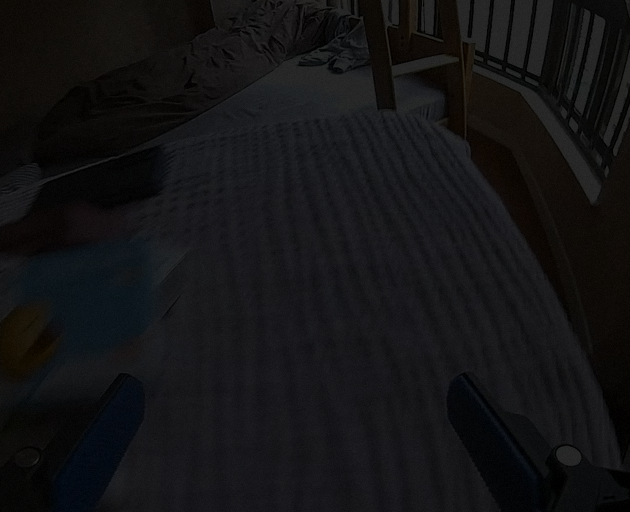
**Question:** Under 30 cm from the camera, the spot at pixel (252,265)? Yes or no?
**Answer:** yes

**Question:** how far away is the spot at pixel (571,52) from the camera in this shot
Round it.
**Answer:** 121 cm, roughly.

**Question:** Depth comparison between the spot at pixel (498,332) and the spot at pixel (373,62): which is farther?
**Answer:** I think the spot at pixel (373,62).

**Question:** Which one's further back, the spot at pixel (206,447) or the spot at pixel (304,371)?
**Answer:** It would be the spot at pixel (304,371).

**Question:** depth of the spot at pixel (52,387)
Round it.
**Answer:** I'd estimate 14 cm.

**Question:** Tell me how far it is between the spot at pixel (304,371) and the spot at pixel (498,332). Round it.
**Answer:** They're about 11 cm apart.

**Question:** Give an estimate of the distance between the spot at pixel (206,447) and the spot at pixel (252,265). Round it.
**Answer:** About 12 cm, straight-line.

